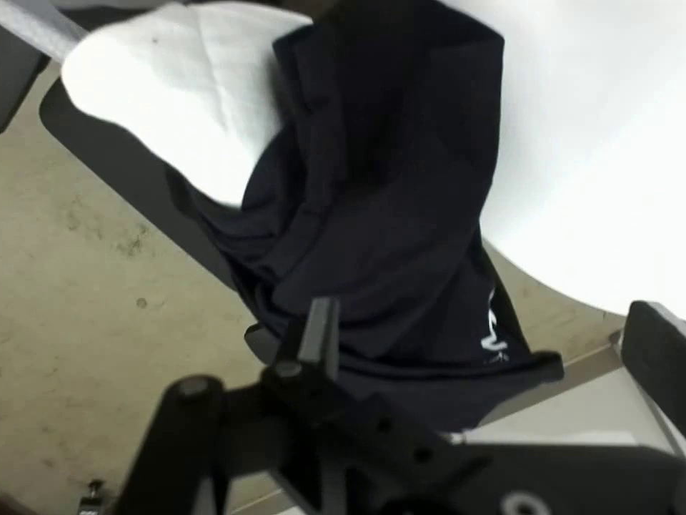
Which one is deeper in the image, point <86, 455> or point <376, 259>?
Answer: point <86, 455>
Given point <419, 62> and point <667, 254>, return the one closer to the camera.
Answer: point <419, 62>
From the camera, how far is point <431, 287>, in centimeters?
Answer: 30.6
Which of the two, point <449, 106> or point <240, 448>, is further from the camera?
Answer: point <449, 106>
